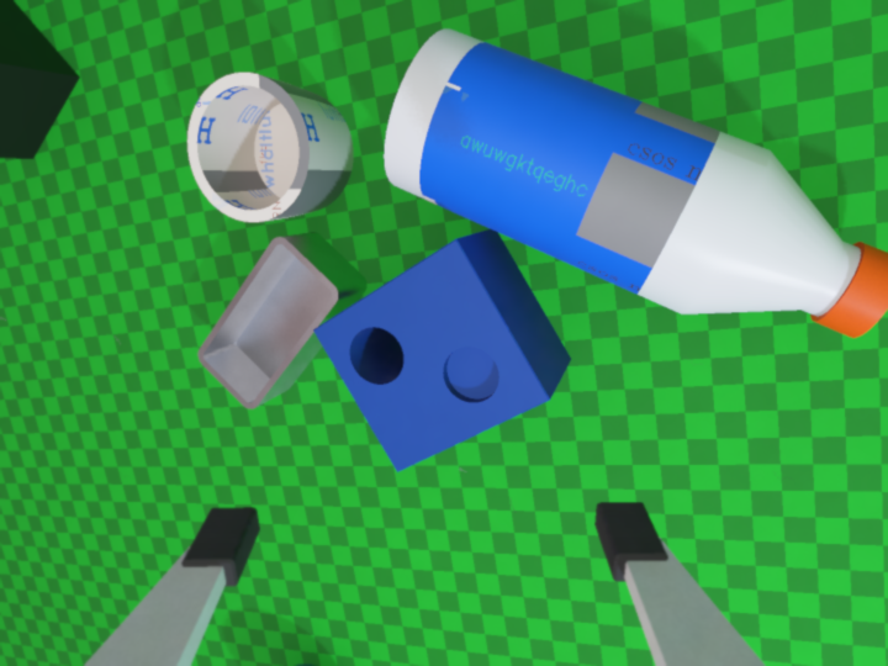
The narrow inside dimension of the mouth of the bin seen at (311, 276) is 4 centimetres.
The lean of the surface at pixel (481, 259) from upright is 0°.
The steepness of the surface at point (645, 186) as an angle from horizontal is 10°.
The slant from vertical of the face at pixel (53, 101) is 0°.
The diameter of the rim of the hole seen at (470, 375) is 2 centimetres.
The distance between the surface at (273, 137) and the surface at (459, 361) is 15 centimetres.
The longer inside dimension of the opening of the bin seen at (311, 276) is 8 centimetres.
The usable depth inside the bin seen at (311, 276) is 3 centimetres.
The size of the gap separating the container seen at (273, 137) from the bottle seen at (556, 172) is 4 centimetres.
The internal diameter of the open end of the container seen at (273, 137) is 5 centimetres.
